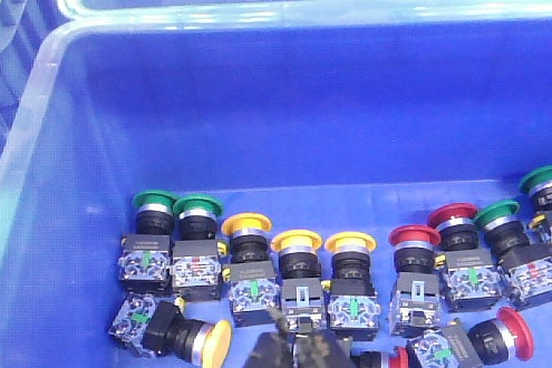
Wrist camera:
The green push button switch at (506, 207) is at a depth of 41.1 centimetres.
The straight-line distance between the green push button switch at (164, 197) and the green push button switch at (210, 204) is 3.5 centimetres.
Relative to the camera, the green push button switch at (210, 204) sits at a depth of 41.7 centimetres.
